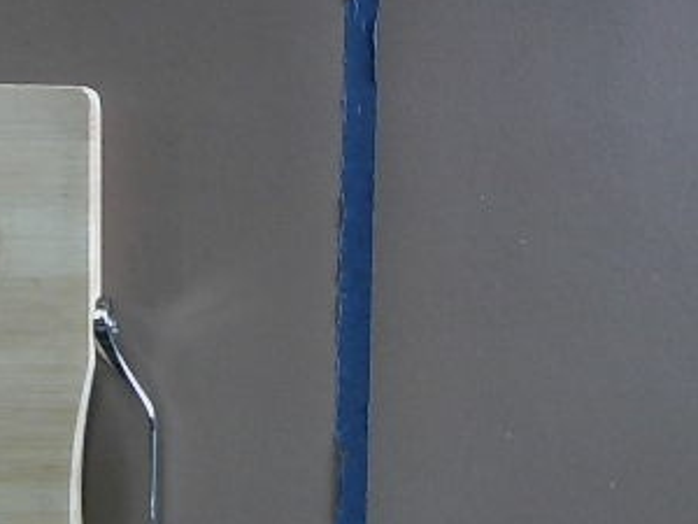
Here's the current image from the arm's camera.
The z-distance from the camera to point (496, 36) is 0.321 meters.
By my estimate, point (126, 327) is 0.326 meters from the camera.
Point (15, 425) has a depth from the camera of 0.315 meters.
Seen from the camera, point (501, 401) lies at a depth of 0.335 meters.
From the viewpoint of this photo, point (36, 206) is 0.308 meters away.
The camera sees point (652, 131) at a depth of 0.327 meters.
The camera sees point (685, 352) at a depth of 0.336 meters.
